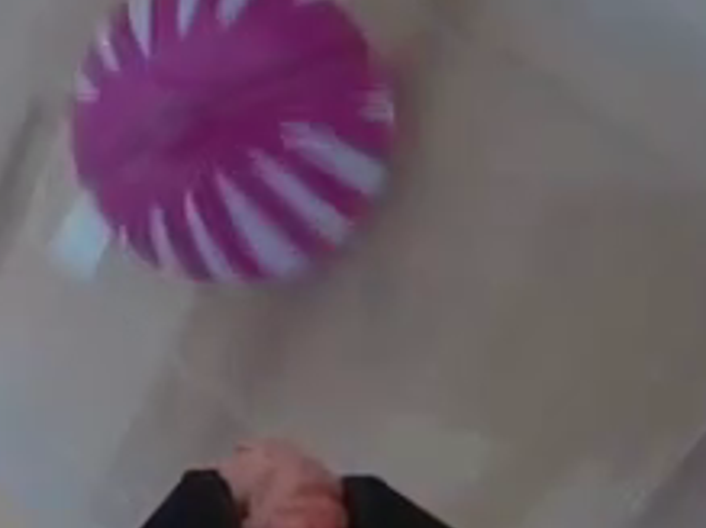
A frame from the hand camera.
**What is the distance between the camera and the spot at pixel (x=288, y=114)? I need it in cm.**
16.3cm

**Give me the depth of the spot at pixel (x=53, y=101). I need it in cm.**
21.6cm

**What is the distance between the camera and the spot at pixel (x=240, y=66)? I need it in cm.**
16.1cm

